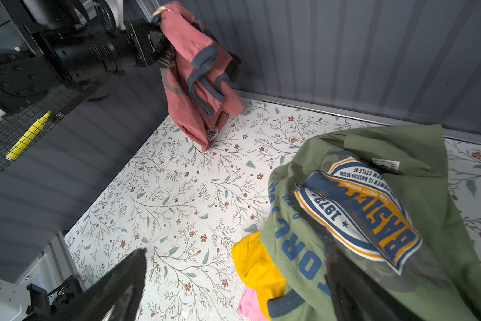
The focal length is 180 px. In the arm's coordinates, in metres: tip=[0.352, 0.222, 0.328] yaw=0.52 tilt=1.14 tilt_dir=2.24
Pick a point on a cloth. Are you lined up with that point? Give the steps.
Cloth: pixel (414, 286)
Going straight down, the gripper lands at: (281, 285)
Offset right in the picture ~ 0.140 m
Offset up in the picture ~ -0.007 m
Picture right, in the arm's axes = (cos(yaw), sin(yaw)) = (cos(0.52), sin(0.52)) = (0.868, 0.497)
Picture up, in the arm's axes = (-sin(yaw), cos(yaw)) = (-0.497, 0.868)
Move = offset right * picture right + offset up * picture up = 0.140 * (0.868, 0.497) + (-0.007) * (-0.497, 0.868) = (0.125, 0.064) m
New position = tip + move = (0.352, 0.222) + (0.125, 0.064) = (0.477, 0.286) m
Length of the move = sqrt(0.125**2 + 0.064**2) = 0.140 m
Lined up (within 0.02 m)? 0.140 >= 0.02, so no
